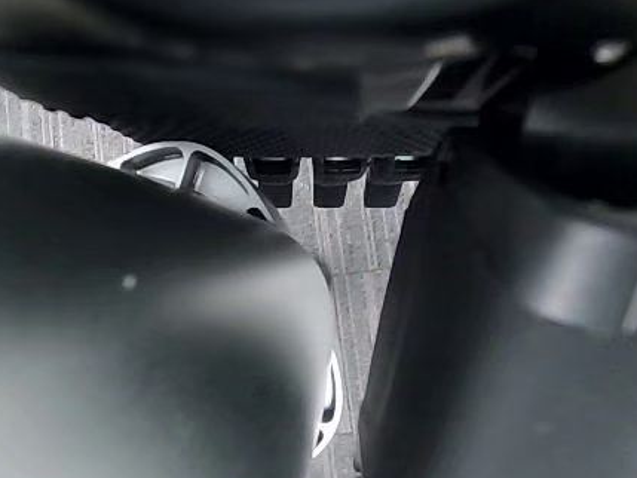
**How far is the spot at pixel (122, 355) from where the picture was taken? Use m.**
0.059

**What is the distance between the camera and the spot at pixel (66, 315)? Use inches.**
2.3

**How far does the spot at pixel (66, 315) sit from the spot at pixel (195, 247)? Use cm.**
2.5

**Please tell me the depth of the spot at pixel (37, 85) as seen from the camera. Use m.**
0.061

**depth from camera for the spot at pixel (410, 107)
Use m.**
0.057

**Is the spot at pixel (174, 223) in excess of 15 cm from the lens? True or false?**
false

